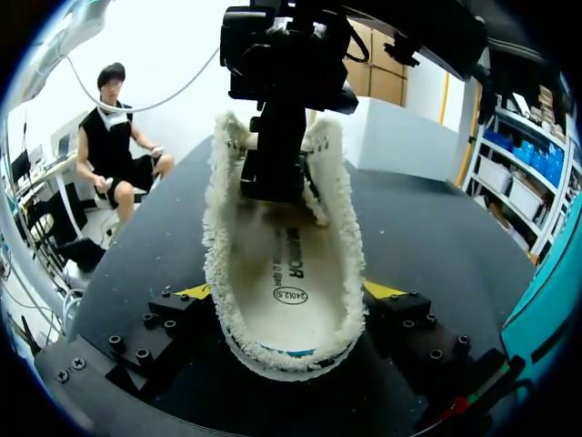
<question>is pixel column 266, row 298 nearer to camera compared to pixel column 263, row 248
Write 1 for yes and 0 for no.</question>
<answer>1</answer>
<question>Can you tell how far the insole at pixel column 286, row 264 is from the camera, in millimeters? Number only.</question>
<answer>107</answer>
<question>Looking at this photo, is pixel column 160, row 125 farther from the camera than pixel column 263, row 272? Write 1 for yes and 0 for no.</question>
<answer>1</answer>
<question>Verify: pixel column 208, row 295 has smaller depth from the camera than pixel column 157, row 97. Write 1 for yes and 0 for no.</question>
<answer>1</answer>
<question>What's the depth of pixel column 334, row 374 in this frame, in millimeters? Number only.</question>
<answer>77</answer>
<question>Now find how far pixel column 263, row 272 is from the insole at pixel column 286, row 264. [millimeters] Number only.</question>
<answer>14</answer>
